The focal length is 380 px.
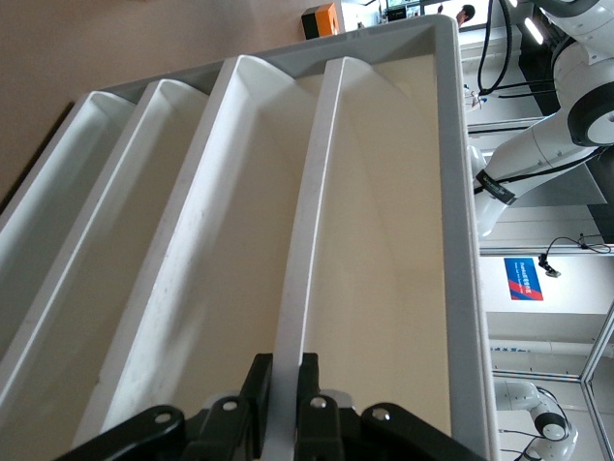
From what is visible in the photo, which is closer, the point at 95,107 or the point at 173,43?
the point at 95,107

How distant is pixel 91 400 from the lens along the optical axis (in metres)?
0.141

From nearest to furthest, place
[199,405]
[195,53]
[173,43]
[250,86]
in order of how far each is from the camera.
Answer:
[199,405] → [250,86] → [173,43] → [195,53]

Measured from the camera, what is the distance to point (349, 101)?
23.0 cm

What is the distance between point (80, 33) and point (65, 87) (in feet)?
0.175

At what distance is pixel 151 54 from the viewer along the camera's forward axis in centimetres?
38.9

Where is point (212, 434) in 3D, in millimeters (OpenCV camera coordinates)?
(-25, 54, 98)

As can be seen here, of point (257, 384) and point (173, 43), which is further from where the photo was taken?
point (173, 43)

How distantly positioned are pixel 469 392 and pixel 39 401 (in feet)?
0.606

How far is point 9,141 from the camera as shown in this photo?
0.256 metres

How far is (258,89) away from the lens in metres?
0.250

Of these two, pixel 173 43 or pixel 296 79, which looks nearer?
pixel 296 79

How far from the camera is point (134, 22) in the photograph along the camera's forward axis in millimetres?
369

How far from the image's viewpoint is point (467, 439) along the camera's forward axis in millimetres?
109

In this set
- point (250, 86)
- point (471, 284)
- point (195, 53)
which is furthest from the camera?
point (195, 53)

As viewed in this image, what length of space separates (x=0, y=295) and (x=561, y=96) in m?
0.773

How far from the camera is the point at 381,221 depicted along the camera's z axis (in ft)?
0.698

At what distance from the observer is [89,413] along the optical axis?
13.9cm

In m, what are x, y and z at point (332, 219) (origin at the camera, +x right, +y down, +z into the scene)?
(0.013, -0.006, 0.189)

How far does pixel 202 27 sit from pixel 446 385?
1.658 ft

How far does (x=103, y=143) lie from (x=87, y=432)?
0.216 metres

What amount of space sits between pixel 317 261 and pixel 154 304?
0.073 meters

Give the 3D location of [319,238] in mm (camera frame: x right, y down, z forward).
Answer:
(6, 4, 172)
